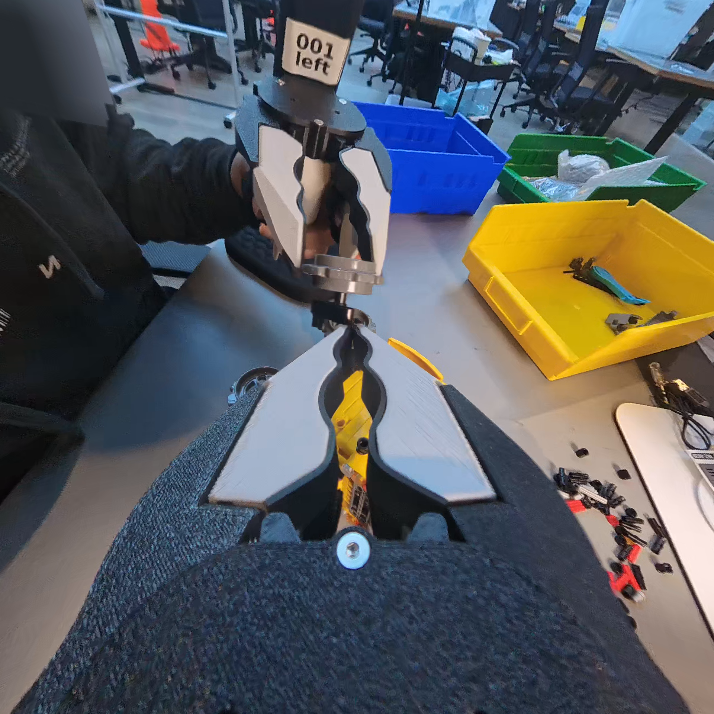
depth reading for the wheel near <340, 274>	13.1 centimeters.
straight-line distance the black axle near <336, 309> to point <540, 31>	501.6 centimeters.
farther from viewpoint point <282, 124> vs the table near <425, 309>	The table near <425, 309>.
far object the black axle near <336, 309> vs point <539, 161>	Point <539, 161>.
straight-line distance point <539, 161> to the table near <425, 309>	51.0 centimeters.
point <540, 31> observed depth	320.1 centimeters.
